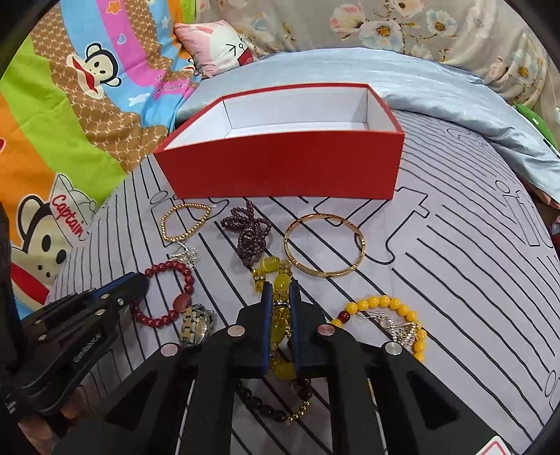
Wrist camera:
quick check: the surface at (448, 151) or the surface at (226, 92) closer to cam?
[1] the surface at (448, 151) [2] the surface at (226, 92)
[1] the surface at (448, 151)
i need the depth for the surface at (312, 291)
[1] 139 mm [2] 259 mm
[1] 139 mm
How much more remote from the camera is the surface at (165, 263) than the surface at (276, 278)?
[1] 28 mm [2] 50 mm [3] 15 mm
[1] 28 mm
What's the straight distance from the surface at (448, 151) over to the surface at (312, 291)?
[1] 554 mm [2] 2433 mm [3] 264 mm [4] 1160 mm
[3] 264 mm
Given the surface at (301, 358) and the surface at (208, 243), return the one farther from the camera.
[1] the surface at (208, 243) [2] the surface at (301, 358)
[1] the surface at (208, 243)
